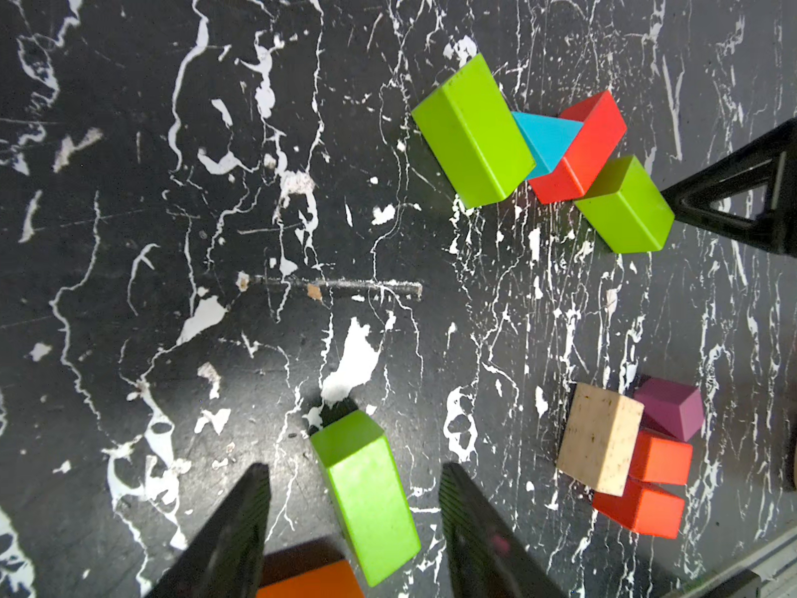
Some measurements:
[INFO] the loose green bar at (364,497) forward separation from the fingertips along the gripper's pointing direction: 3 centimetres
